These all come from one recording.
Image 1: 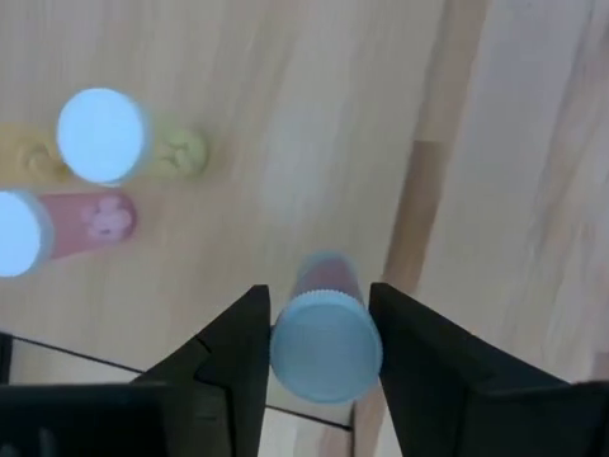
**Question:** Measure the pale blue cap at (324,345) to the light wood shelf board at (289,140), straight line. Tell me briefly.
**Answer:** Best guess: 4.1 inches.

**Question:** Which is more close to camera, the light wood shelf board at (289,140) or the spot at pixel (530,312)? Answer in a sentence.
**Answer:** The light wood shelf board at (289,140) sits closer.

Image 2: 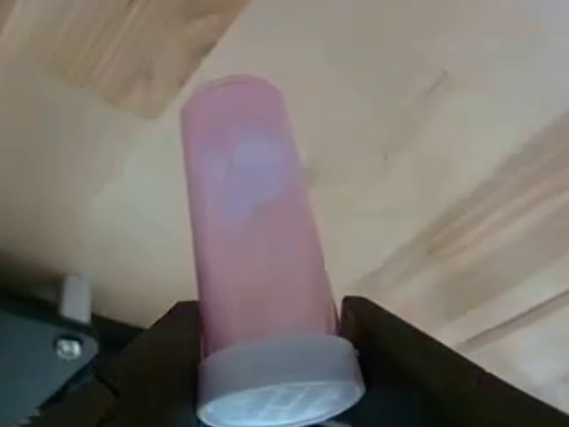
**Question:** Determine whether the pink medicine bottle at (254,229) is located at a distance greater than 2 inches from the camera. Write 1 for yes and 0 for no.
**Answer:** 1

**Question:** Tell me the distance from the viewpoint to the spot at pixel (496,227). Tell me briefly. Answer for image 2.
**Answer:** Roughly 8.2 inches.

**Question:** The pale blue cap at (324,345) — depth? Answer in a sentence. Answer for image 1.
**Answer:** Its depth is about 3.6 inches.

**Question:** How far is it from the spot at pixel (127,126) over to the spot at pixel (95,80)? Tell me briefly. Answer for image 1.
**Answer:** Close to 3.4 inches.

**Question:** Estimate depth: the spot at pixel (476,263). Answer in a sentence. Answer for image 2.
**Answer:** The spot at pixel (476,263) sits about 8.8 inches away.

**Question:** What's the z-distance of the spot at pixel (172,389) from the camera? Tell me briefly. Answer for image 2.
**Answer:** 2.8 inches.

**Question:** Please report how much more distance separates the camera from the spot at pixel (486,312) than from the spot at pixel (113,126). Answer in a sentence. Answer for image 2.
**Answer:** I'd say 3.9 inches.

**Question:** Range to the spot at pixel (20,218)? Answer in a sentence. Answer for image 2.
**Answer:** It's roughly 7.0 inches from the lens.

